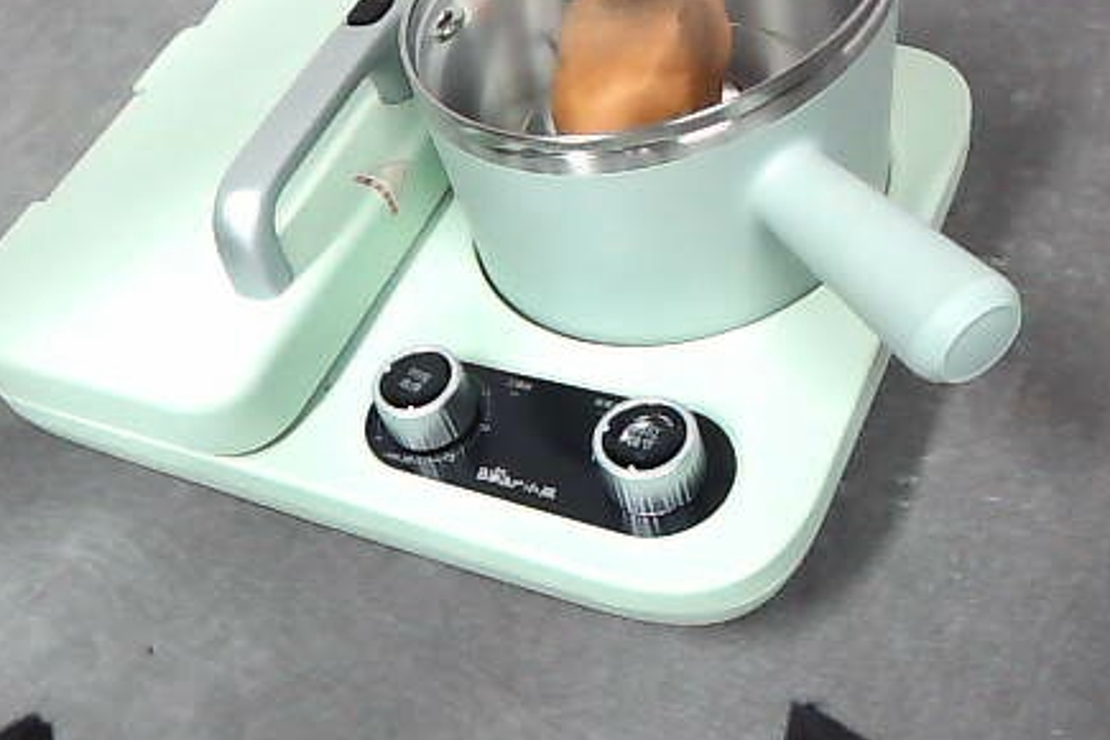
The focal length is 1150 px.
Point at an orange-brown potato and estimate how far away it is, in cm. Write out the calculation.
Position in the image: (644, 49)
Endpoints: (554, 77), (729, 22)
Size in the image = √((729 − 554)² + (77 − 22)²) = 183 px
Physical size ≈ 6.2 cm
Depth = focal length × physical size ÷ size in the image = 1150 × 6.2 ÷ 183 = 39.0 cm
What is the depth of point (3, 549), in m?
0.51
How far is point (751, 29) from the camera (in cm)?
39.2
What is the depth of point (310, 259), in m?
0.42
